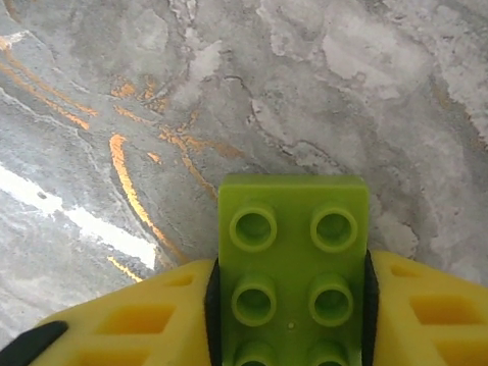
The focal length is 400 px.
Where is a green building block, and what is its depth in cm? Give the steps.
Pixel: (294, 230)
Opposite edges: (220, 272), (362, 272)
Span in pixels = 362 − 220 = 142 px
Real span ≈ 3.0 cm
Depth = focal length × real span / span in pixels = 400 × 3.0 / 142 = 8.5 cm
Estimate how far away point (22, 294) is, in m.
0.10
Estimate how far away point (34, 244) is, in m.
0.09
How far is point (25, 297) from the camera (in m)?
0.10
